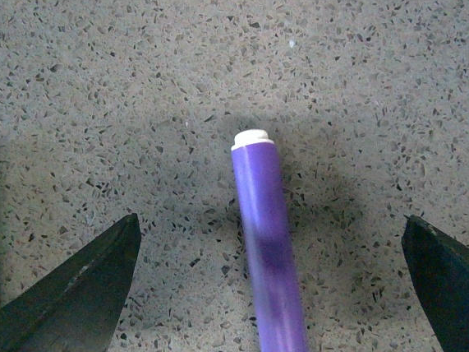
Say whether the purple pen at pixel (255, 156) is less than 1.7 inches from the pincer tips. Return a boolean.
true
